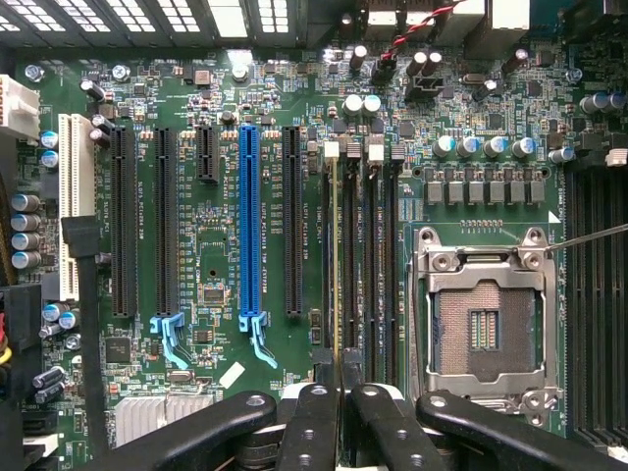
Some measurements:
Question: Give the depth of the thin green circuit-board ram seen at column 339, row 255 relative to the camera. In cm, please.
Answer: Somewhere near 19.3 cm.

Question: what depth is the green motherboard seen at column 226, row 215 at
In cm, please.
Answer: Somewhere near 19.3 cm.

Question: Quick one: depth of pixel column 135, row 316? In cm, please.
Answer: 19.2 cm, roughly.

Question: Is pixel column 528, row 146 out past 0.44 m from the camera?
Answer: No.

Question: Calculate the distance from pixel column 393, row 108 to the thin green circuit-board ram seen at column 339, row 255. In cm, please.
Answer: The distance is about 8.0 cm.

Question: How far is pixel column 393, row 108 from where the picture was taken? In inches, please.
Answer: Around 7.7 in.

